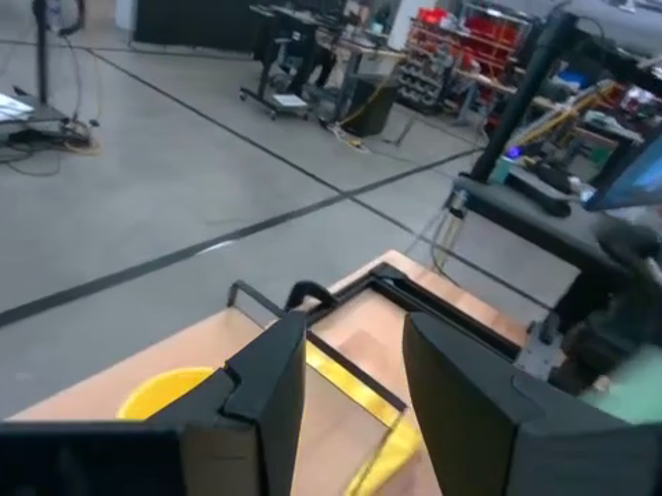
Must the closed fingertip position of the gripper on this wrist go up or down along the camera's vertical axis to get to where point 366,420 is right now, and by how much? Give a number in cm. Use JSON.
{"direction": "down", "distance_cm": 13.2}

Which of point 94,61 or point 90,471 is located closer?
point 90,471

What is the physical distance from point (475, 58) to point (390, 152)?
126.3cm

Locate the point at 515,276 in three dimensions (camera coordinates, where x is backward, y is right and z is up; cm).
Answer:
(-312.1, 126.9, -19.6)

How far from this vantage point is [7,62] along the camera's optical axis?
3342mm

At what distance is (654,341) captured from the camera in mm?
367

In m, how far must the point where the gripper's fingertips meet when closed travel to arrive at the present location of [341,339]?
0.60

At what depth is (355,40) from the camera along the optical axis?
451.3 cm

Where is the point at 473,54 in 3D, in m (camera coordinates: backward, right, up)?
(-4.584, 1.446, 1.967)

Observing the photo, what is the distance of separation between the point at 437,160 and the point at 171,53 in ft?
11.46

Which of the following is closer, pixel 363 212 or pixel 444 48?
pixel 363 212

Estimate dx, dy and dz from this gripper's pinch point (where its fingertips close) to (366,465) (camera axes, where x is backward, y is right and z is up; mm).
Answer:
(-245, 22, -153)

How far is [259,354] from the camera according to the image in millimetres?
79

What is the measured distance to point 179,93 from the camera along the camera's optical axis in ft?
14.29

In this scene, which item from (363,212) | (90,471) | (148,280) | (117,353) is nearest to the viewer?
(90,471)

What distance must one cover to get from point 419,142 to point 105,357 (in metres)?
4.46

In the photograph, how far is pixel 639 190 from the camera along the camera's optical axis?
0.97m

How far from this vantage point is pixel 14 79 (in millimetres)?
3116

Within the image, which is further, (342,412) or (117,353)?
(117,353)

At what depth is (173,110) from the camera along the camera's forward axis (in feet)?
12.74

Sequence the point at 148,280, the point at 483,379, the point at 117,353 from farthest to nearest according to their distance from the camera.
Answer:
the point at 148,280 → the point at 117,353 → the point at 483,379

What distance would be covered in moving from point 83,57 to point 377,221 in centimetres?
339.0

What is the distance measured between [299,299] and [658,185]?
0.79m

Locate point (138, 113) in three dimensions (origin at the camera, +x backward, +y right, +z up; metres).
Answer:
(-3.584, -1.570, 1.096)

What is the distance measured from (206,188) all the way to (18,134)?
1134 mm

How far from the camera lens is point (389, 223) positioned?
3177mm

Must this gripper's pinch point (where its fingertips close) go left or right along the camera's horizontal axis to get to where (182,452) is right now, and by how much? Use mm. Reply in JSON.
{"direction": "left", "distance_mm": 18}
